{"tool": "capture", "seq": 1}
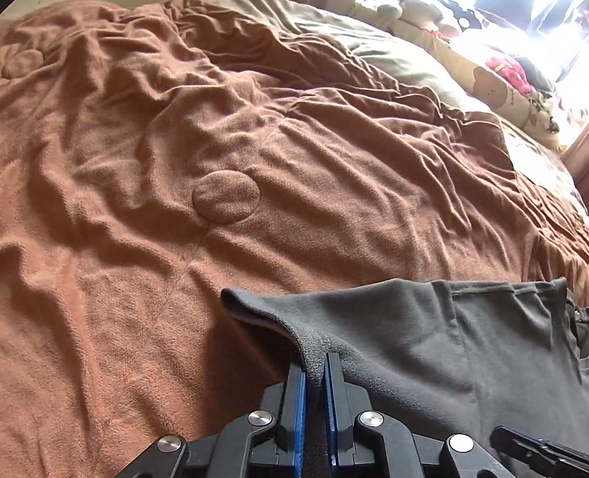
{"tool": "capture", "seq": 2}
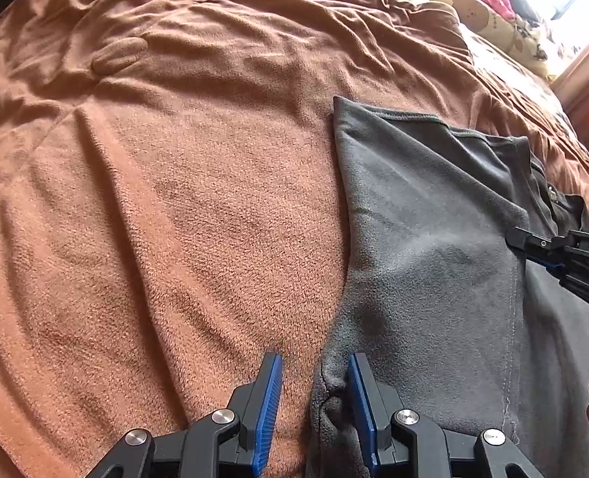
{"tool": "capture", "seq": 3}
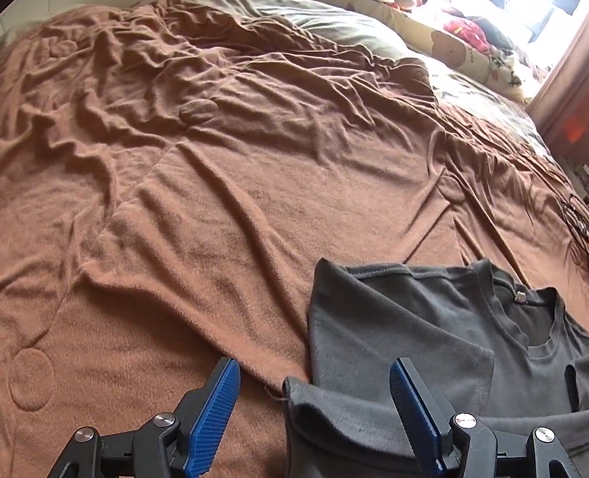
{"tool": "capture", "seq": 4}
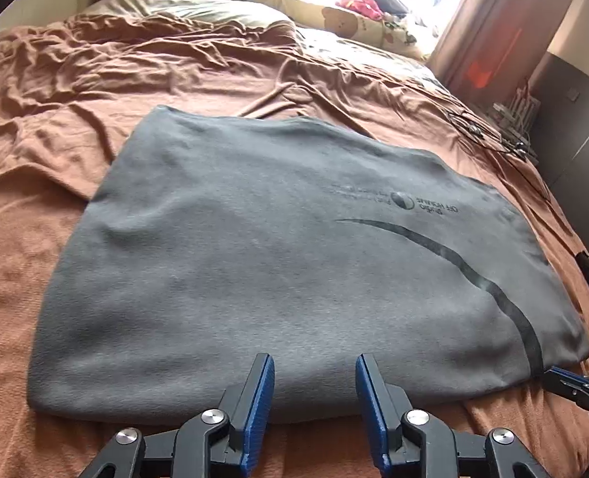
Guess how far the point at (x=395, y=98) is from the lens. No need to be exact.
57 centimeters or so.
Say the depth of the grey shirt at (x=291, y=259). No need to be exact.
Approximately 20 centimeters.
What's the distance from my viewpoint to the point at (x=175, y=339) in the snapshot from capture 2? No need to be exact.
It's roughly 10 centimeters from the lens.
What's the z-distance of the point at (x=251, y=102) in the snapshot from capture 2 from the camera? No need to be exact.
I'd say 20 centimeters.
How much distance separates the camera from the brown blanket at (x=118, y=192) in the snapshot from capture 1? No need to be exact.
The depth is 21 centimeters.
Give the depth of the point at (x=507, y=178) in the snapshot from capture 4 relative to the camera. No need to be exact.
The point at (x=507, y=178) in the snapshot from capture 4 sits about 55 centimeters away.
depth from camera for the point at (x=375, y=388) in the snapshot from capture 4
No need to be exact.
Roughly 9 centimeters.
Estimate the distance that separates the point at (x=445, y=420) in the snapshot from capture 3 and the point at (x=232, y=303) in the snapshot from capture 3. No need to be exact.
Approximately 18 centimeters.
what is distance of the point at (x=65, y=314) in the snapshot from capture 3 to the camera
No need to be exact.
18 centimeters from the camera.
